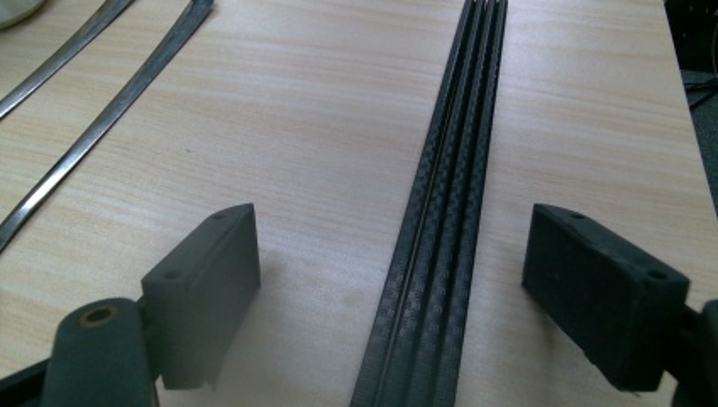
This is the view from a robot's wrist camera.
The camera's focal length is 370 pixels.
1. How far apart are point (708, 282) and point (359, 50) in real space, point to point?
Approximately 14.1 centimeters
2. Estimate depth: point (359, 50).
Approximately 15.3 centimeters
3. How far does point (388, 39) sit from point (537, 216)?
Approximately 10.6 centimeters
4. Between point (219, 221) and point (363, 55), which is nearer the lens?
Point (219, 221)
5. Relative to the camera, is point (388, 39) nearer than point (708, 282)? Reply YES or NO.
NO
6. Estimate the distance between the camera and point (537, 216).
Approximately 8.5 centimeters
7. what is distance between point (219, 221) and point (363, 55)
Approximately 10.5 centimeters
